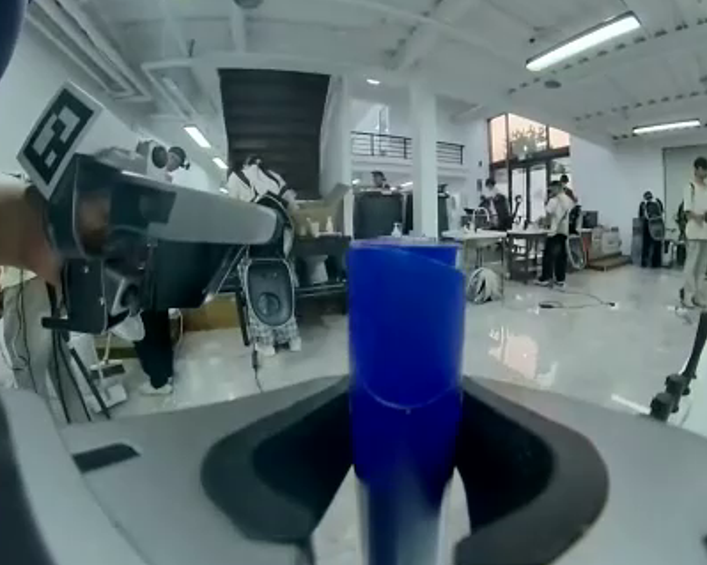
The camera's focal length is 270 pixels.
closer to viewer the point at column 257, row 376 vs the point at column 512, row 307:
point at column 257, row 376
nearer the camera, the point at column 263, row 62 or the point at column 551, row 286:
point at column 263, row 62
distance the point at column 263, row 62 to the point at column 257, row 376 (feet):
9.6
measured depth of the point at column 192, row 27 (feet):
5.7
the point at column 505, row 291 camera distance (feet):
10.6
